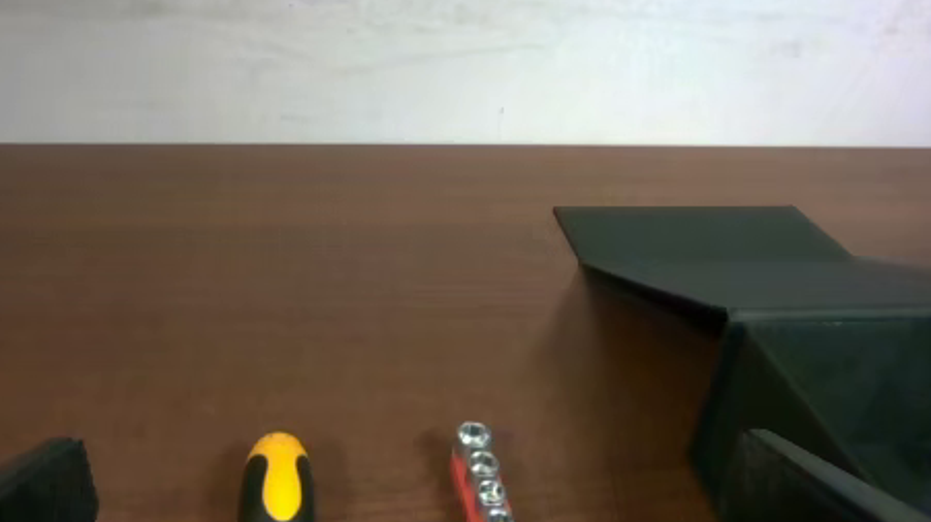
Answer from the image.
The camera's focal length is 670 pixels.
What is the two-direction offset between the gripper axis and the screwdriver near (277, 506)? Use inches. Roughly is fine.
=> left by 2, down by 5
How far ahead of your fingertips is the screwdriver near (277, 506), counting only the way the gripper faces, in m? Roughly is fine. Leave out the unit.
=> 0.11
